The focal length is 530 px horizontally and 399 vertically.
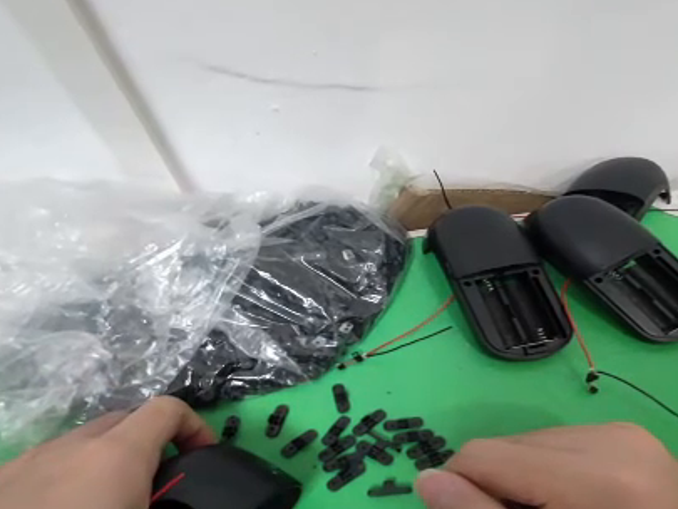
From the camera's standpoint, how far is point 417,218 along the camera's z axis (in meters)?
0.379

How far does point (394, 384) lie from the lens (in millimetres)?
285

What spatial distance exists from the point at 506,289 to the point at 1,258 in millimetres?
260

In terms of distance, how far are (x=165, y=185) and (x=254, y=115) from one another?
74mm

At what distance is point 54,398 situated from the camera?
10.24 inches

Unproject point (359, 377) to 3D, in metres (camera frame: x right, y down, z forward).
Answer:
(0.013, 0.090, 0.289)

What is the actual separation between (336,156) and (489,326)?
0.560ft

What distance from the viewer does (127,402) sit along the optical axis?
0.274m

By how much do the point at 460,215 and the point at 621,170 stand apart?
0.137 metres

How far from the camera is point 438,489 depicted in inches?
6.55

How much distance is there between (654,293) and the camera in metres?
0.295

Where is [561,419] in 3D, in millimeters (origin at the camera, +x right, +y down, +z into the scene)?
(117, 113, 260)

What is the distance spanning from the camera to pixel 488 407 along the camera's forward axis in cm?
26.9

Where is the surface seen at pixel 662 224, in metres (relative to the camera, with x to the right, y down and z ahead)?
(0.231, -0.028, 0.353)

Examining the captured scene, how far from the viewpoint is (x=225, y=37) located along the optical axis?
271 millimetres

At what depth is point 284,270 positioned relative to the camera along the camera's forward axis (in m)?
0.308

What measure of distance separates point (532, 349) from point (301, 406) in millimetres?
131
